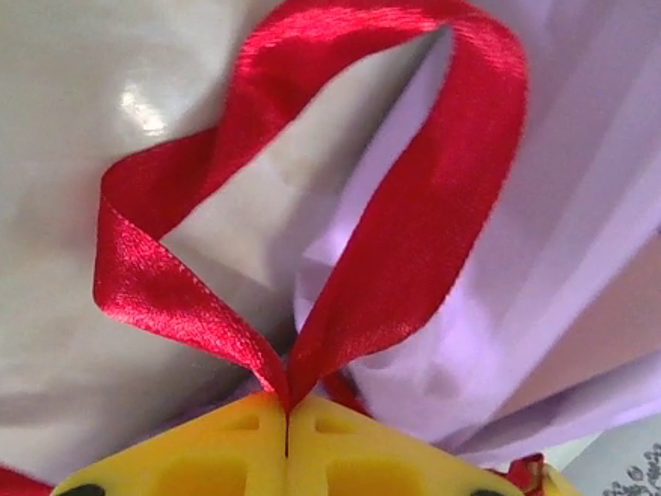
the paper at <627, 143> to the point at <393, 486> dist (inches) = 2.7
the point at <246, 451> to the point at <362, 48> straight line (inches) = 2.7
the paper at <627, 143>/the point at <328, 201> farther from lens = point at <328, 201>
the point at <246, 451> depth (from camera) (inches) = 2.9
